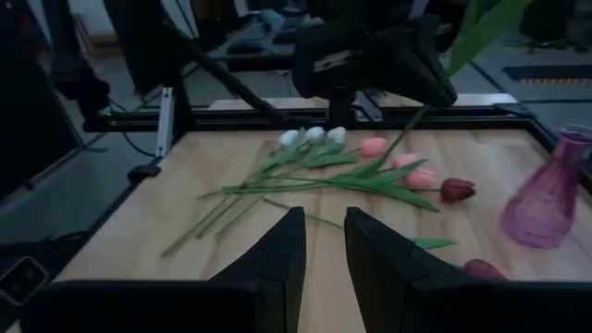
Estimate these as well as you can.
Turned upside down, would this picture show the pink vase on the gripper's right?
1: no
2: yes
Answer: 1
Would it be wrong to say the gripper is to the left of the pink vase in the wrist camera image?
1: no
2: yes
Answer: 1
